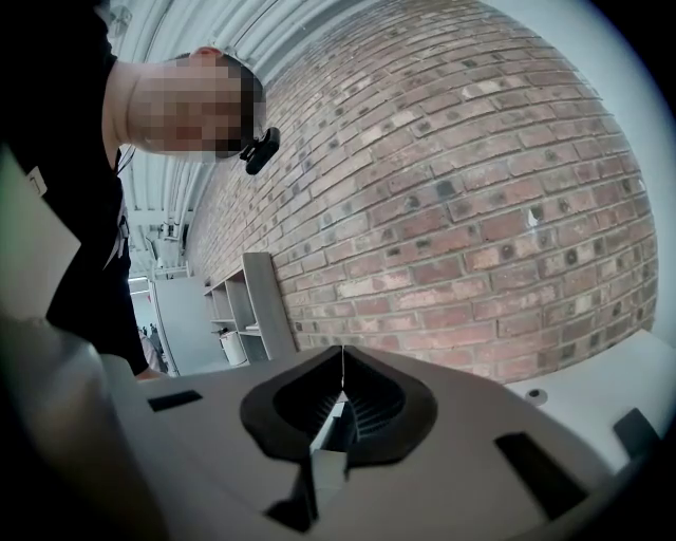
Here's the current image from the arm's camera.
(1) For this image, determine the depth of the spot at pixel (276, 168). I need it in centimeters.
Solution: The range from the camera to the spot at pixel (276, 168) is 62.0cm.
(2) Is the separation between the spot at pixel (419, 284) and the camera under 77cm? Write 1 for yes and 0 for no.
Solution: 1
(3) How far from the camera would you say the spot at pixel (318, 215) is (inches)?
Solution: The spot at pixel (318, 215) is at a depth of 20.4in.
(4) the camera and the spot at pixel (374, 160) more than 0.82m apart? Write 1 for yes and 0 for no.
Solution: 0
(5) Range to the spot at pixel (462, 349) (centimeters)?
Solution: In this image, the depth of the spot at pixel (462, 349) is roughly 32.1cm.
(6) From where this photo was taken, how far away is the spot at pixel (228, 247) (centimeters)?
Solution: The depth of the spot at pixel (228, 247) is 99.1cm.
